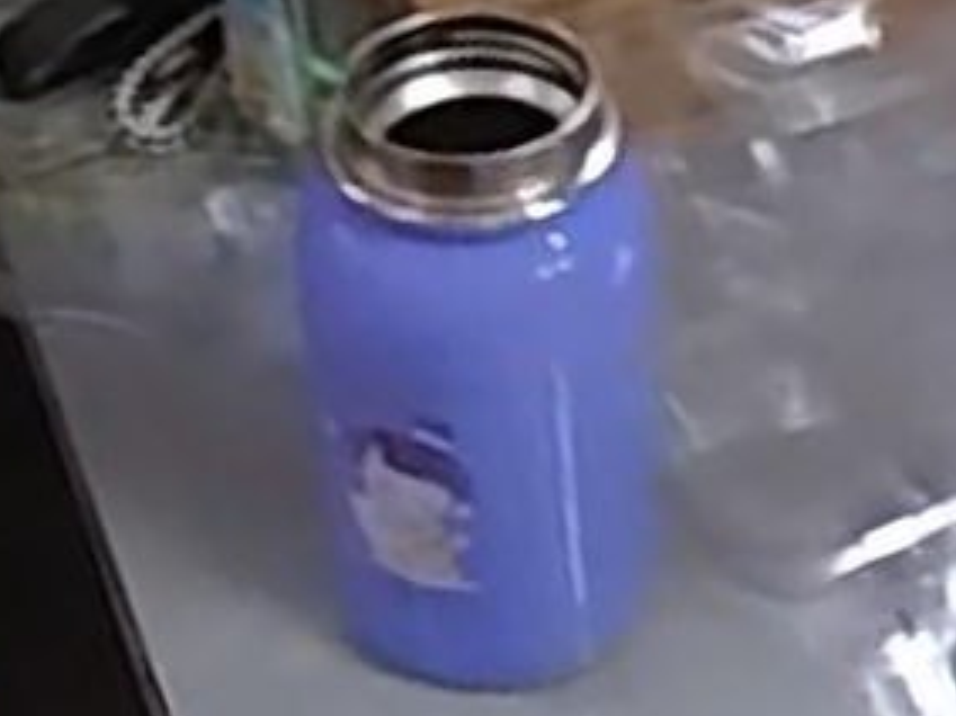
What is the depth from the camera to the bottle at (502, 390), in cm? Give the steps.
Edge pixels: (462, 9), (502, 691)
Actual span across the line of sight ≈ 14.4 cm
Span in the image = √((502 - 462)² + (691 - 9)²) = 683 px
Focal length ≈ 2380 px
Depth = focal length × actual span / span in the image = 2380 × 14.4 / 683 = 50.2 cm
